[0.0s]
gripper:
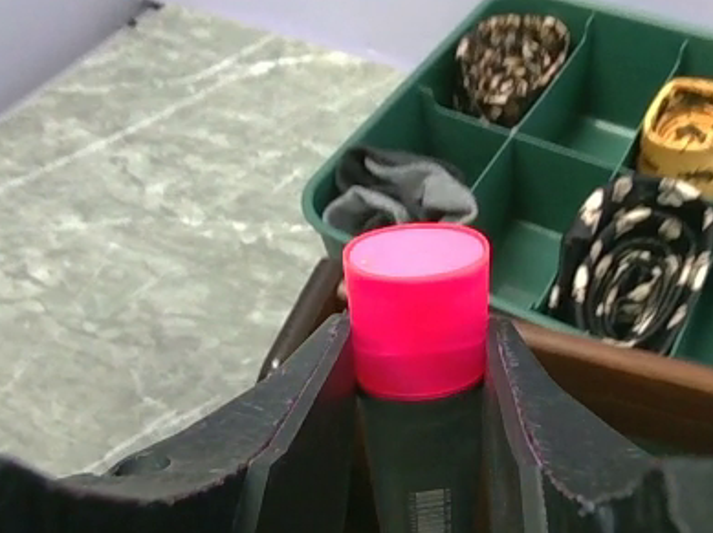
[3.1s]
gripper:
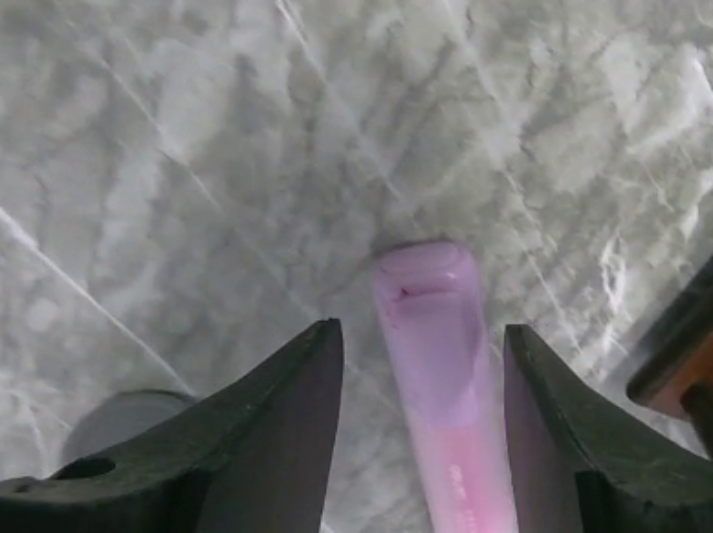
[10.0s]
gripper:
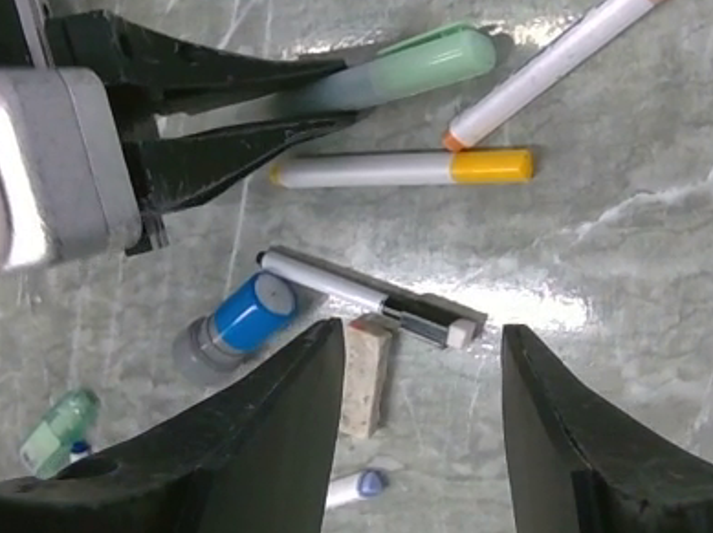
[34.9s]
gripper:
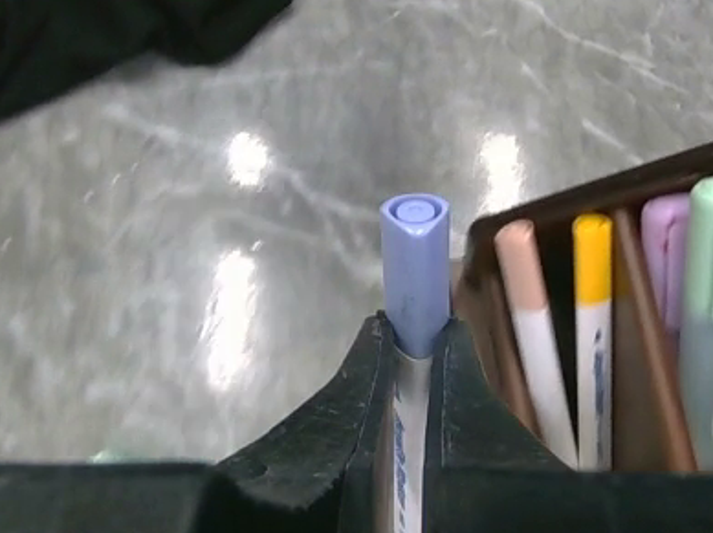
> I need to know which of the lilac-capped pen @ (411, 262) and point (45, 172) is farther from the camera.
Point (45, 172)
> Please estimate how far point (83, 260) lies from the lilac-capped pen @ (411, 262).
Roughly 277 millimetres
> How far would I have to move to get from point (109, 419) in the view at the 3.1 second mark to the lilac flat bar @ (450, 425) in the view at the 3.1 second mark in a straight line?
Roughly 86 millimetres
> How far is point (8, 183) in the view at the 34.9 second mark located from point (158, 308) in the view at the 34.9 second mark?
Roughly 104 millimetres
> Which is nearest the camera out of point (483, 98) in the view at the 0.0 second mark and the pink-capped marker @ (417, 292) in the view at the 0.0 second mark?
The pink-capped marker @ (417, 292) in the view at the 0.0 second mark
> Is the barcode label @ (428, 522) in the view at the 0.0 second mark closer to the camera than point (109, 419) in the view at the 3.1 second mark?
Yes
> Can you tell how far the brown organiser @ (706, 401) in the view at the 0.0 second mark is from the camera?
Roughly 207 millimetres
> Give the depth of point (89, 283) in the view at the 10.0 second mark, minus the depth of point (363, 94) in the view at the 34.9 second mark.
70 millimetres
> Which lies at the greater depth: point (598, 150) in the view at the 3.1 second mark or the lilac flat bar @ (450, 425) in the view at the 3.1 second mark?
The lilac flat bar @ (450, 425) in the view at the 3.1 second mark
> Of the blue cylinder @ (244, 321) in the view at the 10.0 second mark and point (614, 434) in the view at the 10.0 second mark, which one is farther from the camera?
The blue cylinder @ (244, 321) in the view at the 10.0 second mark
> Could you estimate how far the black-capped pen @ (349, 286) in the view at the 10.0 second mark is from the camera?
Roughly 329 millimetres
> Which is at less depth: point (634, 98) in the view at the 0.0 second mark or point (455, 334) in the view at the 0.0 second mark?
Point (455, 334) in the view at the 0.0 second mark
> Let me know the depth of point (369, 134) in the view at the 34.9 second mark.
Roughly 366 millimetres
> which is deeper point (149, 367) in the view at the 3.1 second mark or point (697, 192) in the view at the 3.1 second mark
Point (149, 367) in the view at the 3.1 second mark
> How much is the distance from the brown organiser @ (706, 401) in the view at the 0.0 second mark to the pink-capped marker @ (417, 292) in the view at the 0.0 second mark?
Roughly 133 millimetres
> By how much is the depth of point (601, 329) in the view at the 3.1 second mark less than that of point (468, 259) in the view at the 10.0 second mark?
120 millimetres
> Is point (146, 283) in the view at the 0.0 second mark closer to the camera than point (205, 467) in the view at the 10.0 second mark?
No
